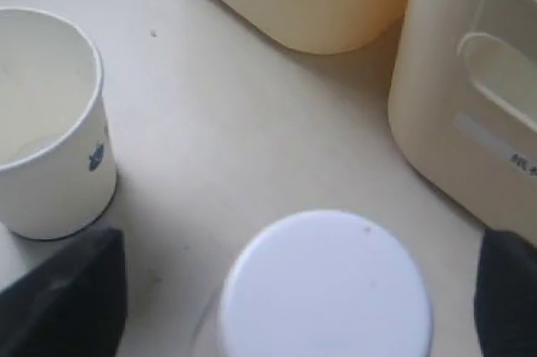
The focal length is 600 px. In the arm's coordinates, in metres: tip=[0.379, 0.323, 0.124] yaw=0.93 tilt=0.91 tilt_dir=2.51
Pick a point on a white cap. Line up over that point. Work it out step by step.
White cap: pixel (324, 319)
Going straight down, the gripper lands at: (305, 269)
Gap right in the picture ≈ 0.003 m
Gap up in the picture ≈ -0.013 m
Picture right, in the arm's axes = (cos(yaw), sin(yaw)) = (cos(0.93), sin(0.93)) = (0.598, 0.802)
Picture up, in the arm's axes = (-sin(yaw), cos(yaw)) = (-0.802, 0.598)
Move = gap right · picture right + gap up · picture up = 0.003 · (0.598, 0.802) + (-0.013) · (-0.802, 0.598) = (0.012, -0.005) m
Target = tip + move = (0.379, 0.323) + (0.012, -0.005) = (0.391, 0.318) m
Distance to move = √(0.012² + (-0.005)²) = 0.013 m
Already lined up (within 0.02 m)? 0.013 < 0.02, so yes
